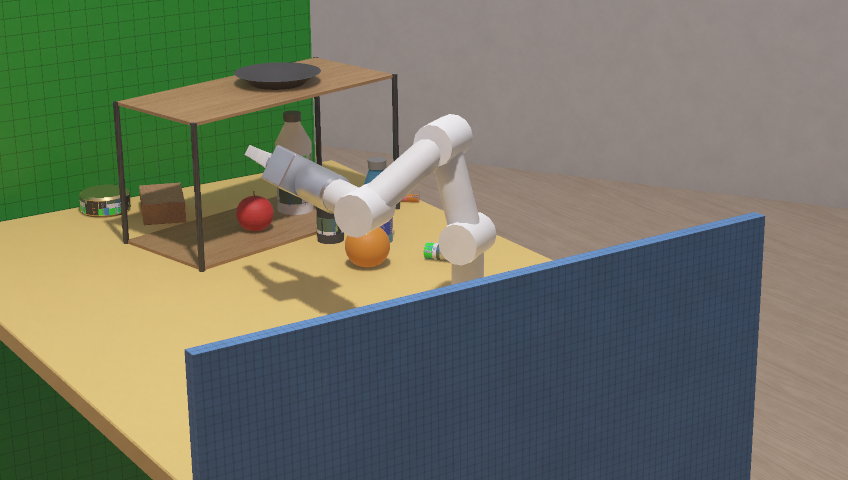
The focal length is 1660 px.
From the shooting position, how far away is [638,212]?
17.256 feet

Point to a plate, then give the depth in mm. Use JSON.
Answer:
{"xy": [277, 75], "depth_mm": 2736}

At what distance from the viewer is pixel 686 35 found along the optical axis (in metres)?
5.329

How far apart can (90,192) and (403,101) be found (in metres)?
3.096

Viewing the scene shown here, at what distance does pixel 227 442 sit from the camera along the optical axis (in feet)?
5.904

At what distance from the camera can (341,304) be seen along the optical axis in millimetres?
2402

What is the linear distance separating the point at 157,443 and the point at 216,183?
1067 millimetres

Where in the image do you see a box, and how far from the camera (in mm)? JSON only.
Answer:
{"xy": [162, 203], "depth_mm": 2754}

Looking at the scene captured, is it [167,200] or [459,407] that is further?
[167,200]

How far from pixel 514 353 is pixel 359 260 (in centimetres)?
58.0

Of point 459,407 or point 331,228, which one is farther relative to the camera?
point 331,228

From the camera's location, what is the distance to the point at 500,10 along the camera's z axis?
5.584 m

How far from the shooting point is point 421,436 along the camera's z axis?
194.7 cm

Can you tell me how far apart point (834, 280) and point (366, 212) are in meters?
2.769

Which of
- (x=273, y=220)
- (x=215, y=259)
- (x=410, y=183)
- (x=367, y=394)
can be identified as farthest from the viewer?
(x=273, y=220)

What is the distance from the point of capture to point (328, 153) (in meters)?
5.952

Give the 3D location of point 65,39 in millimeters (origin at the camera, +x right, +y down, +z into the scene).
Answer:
(-618, -346, 2855)

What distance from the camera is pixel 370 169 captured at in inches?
103.23

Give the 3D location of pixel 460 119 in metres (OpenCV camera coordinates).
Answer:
(0.050, -0.166, 2.286)
